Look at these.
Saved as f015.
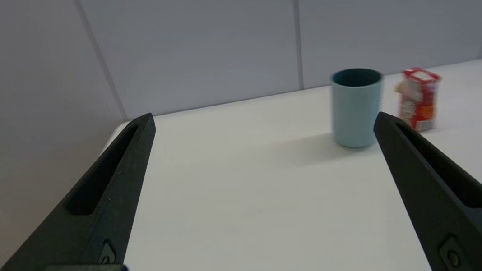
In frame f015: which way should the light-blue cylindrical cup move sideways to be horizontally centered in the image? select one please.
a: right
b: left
b

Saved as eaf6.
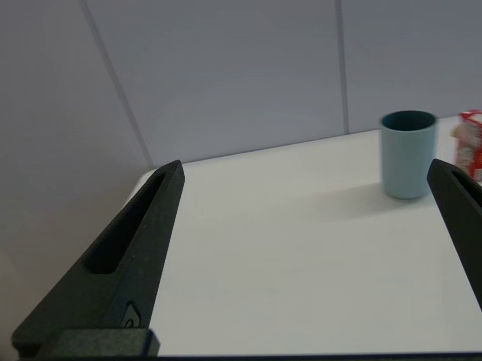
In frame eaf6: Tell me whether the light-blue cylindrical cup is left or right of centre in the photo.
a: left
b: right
b

